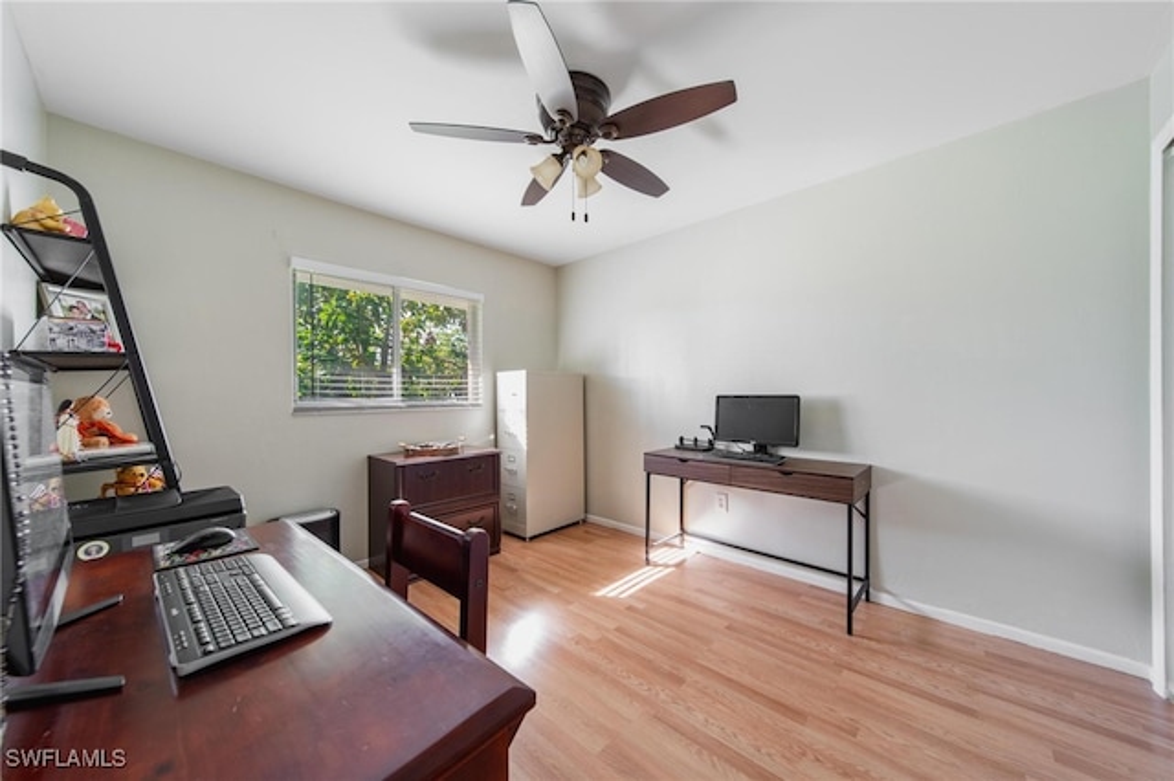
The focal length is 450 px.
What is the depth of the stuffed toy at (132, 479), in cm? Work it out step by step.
Opposite edges: (101, 486), (164, 478)
True span: about 27.5 cm
Span in pixels = sqrt((164 - 101)^2 + (486 - 478)^2) = 64 px
Depth = focal length * true span / span in pixels = 450 * 27.5 / 64 = 193.4 cm
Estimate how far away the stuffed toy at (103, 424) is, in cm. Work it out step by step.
Opposite edges: (79, 437), (138, 437)
True span: about 24.1 cm
Span in pixels = 138 - 79 = 59 px
Depth = focal length * true span / span in pixels = 450 * 24.1 / 59 = 183.8 cm
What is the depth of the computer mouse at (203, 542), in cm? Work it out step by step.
Opposite edges: (171, 550), (235, 534)
True span: about 19.0 cm
Span in pixels = sqrt((235 - 171)^2 + (550 - 534)^2) = 66 px
Depth = focal length * true span / span in pixels = 450 * 19.0 / 66 = 129.5 cm
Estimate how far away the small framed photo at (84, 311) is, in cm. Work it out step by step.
Opposite edges: (37, 290), (118, 331)
True span: about 36.7 cm
Span in pixels = sqrt((118 - 37)^2 + (331 - 290)^2) = 91 px
Depth = focal length * true span / span in pixels = 450 * 36.7 / 91 = 181.5 cm
